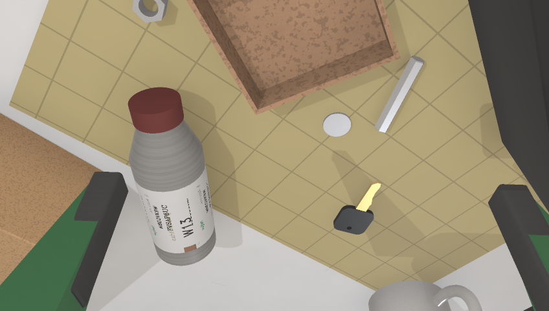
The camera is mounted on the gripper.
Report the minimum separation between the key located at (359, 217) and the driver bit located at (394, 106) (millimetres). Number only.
48

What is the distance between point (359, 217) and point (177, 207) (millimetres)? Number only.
145

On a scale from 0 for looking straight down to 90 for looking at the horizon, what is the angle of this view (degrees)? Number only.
39

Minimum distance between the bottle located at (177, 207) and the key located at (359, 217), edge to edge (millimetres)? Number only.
95

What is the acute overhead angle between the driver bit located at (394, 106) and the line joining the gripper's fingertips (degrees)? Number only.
76

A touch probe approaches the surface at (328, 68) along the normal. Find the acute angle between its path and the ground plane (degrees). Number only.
0

